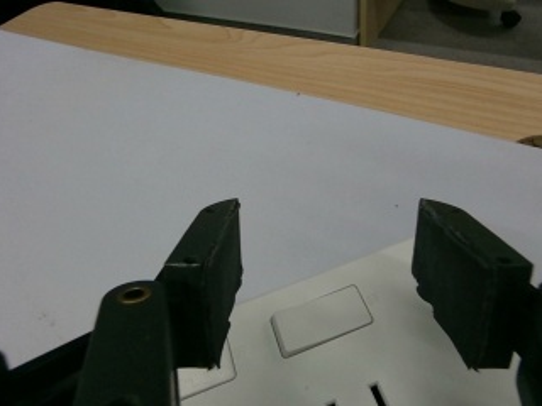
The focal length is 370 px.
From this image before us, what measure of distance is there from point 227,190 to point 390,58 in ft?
0.575

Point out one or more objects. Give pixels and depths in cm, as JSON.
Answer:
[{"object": "strip", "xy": [410, 373], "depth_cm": 9.9}, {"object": "flat button", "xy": [322, 320], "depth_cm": 11.2}]

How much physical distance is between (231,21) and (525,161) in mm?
1554

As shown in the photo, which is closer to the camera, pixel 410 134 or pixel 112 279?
pixel 112 279

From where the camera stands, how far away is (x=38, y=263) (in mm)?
179

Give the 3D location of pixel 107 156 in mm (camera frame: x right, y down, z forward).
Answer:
(-95, -27, 221)

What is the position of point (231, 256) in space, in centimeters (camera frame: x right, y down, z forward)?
(-1.0, 1.3, 9.1)

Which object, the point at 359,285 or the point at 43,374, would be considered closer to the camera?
the point at 43,374

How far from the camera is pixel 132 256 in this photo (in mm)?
172

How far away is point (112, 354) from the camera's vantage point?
0.184ft

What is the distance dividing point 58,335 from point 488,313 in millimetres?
157

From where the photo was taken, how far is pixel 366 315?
4.35 inches

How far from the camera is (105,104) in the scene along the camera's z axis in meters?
0.257

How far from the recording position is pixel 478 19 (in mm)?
1390

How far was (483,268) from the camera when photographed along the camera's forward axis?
6.6cm

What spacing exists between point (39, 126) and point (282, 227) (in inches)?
7.49

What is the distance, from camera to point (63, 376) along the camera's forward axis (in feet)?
0.213

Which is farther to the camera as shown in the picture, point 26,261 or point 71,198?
point 71,198
